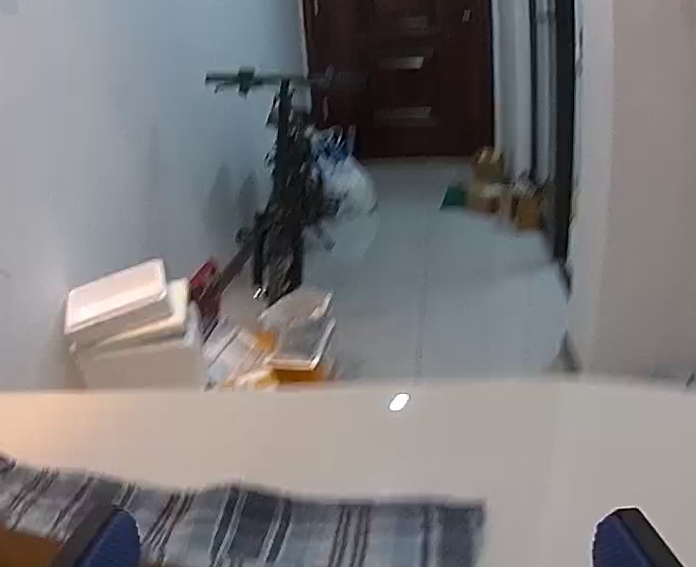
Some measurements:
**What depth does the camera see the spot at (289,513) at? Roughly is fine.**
Around 0.29 meters.

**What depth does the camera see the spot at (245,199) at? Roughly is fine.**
Around 2.69 meters.

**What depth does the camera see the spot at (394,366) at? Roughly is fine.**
Around 1.81 meters.

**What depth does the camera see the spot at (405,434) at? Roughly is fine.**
Around 0.34 meters.

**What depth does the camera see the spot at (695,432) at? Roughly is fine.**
Around 0.31 meters.

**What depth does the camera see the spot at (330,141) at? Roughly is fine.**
Around 2.85 meters.

